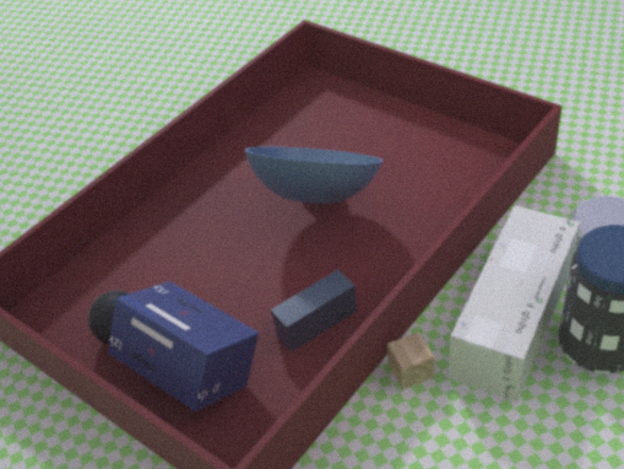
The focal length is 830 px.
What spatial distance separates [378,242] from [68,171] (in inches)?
17.52

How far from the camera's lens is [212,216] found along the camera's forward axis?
103.3 centimetres

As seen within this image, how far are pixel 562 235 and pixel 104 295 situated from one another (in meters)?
0.483

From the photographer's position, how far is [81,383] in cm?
81.8

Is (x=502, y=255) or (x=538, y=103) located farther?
(x=538, y=103)

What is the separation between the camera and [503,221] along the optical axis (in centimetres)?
98.1

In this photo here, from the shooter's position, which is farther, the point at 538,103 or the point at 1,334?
the point at 538,103

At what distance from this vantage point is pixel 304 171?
87.2 centimetres

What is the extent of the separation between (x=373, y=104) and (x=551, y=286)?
1.453 feet

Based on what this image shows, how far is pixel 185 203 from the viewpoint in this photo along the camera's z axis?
105.6cm

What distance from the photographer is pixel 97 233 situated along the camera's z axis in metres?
1.022

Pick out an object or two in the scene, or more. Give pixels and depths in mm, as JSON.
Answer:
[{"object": "jar", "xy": [611, 297], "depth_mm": 737}, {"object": "box", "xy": [182, 344], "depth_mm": 784}, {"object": "block", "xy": [314, 310], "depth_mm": 856}]

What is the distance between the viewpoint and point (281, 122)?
45.42 inches

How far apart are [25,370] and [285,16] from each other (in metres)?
0.725

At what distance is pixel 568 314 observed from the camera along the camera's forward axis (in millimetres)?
799

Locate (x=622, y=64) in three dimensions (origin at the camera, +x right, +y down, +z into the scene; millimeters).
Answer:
(439, -240, 1174)

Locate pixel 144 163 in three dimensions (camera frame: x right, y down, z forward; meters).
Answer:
(-0.209, -0.087, 1.040)
